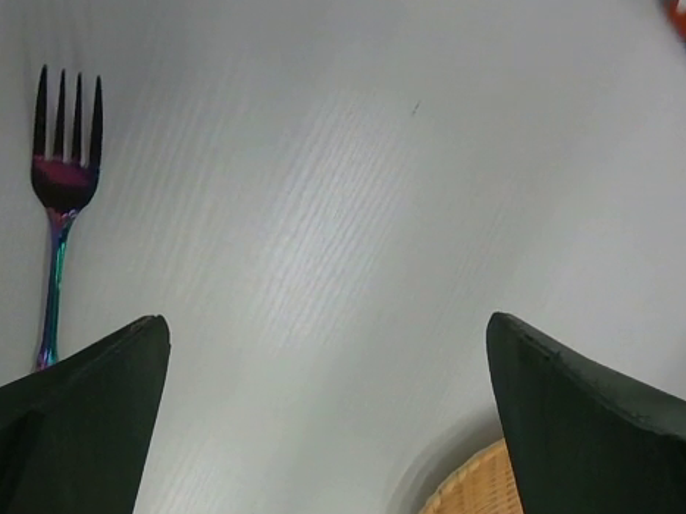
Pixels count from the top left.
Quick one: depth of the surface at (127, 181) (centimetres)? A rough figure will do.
Around 24cm.
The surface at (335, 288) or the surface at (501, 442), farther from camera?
The surface at (501, 442).
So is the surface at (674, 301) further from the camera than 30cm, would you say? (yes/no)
Yes.
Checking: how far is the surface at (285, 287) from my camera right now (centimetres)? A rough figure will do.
Around 29cm.
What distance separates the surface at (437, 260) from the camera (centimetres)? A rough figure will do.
Around 32cm.
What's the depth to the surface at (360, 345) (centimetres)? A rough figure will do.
Around 32cm.
